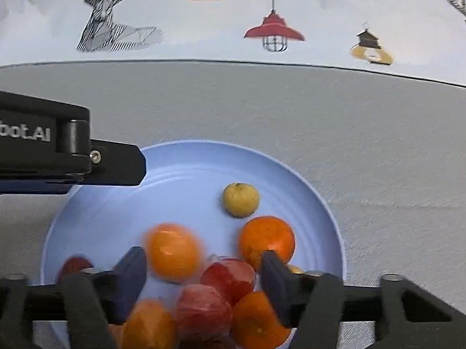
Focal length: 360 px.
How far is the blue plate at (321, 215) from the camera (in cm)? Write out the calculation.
True span ≈ 19.3 cm
Edge pixels: (56, 213), (329, 207)
Apparent span = √((329 − 56)² + (213 − 207)²) = 273 px
Distance from the camera = focal length × true span / apparent span = 360 × 19.3 / 273 = 25.5 cm
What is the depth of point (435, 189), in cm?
27.5
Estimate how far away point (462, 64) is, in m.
0.416
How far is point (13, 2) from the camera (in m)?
0.489
